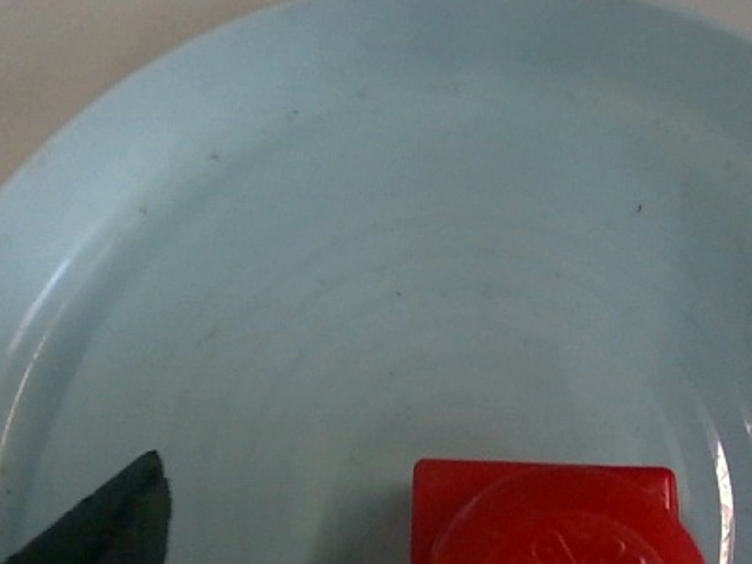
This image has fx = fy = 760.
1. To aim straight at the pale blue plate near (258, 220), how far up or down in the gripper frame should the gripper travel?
I'd say 1.6 centimeters up.
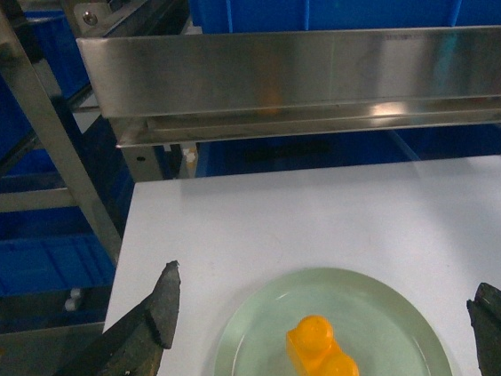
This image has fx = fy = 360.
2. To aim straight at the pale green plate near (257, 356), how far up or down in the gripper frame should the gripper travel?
I'd say 17.0 centimeters down.
